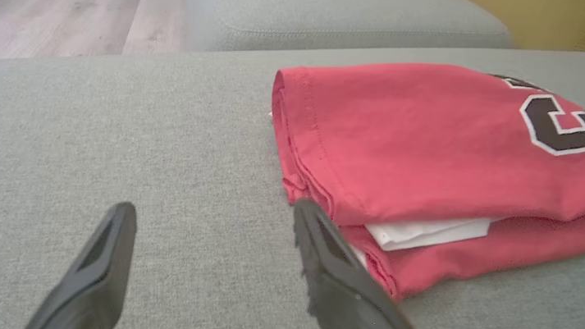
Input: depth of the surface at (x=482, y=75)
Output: 11.1 inches
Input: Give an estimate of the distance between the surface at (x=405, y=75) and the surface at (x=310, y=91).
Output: 2.4 inches
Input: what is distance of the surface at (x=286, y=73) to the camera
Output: 10.2 inches
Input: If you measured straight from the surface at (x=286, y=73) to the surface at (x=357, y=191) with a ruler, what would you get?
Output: 3.5 inches
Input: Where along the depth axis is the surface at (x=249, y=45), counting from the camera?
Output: 25.8 inches
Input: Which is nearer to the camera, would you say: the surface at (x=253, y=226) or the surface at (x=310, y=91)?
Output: The surface at (x=253, y=226)
